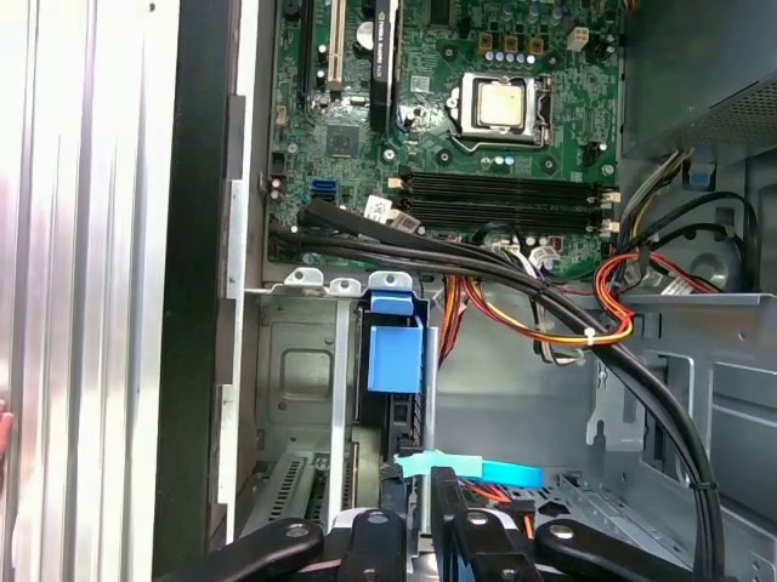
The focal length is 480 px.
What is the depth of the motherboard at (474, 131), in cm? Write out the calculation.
True span: about 24.6 cm
Edges: (273, 121), (617, 139)
Span in pixels = sqrt((617 - 273)^2 + (139 - 121)^2) = 344 px
Distance = focal length * true span / span in pixels = 480 * 24.6 / 344 = 34.3 cm
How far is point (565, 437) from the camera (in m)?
0.358
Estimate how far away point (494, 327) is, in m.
0.355
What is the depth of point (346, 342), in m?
0.194
